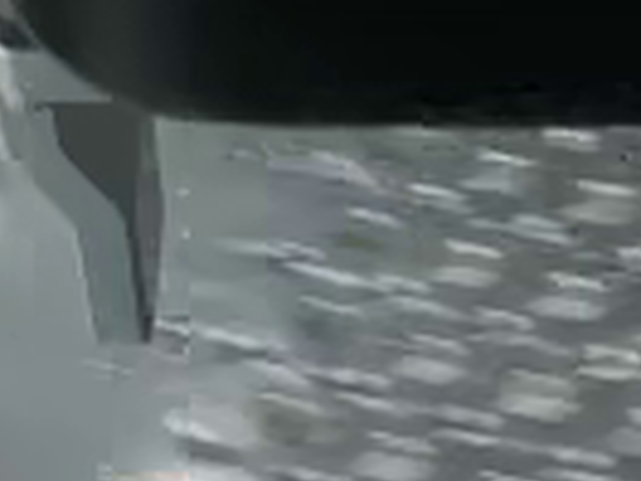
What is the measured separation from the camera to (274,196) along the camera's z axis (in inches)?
11.30

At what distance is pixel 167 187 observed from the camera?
0.291 meters

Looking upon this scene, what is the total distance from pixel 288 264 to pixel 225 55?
0.191 metres

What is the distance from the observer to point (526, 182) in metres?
0.280

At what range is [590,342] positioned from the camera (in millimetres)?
265

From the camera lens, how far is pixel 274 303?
0.277 meters

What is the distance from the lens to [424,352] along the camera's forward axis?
0.882 feet

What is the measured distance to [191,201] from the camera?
0.289 metres

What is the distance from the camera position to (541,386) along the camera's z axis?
0.263m

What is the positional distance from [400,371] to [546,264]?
0.110 ft

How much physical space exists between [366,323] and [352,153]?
3.6 cm

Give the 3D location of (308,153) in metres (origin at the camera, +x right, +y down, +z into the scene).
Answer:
(-0.002, -0.017, 0.290)

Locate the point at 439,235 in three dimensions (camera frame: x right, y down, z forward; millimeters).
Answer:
(22, -1, 278)

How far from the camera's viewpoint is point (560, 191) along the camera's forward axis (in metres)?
0.279

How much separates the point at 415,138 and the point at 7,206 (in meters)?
0.083

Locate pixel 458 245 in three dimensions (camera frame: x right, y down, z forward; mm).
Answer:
(26, 1, 277)
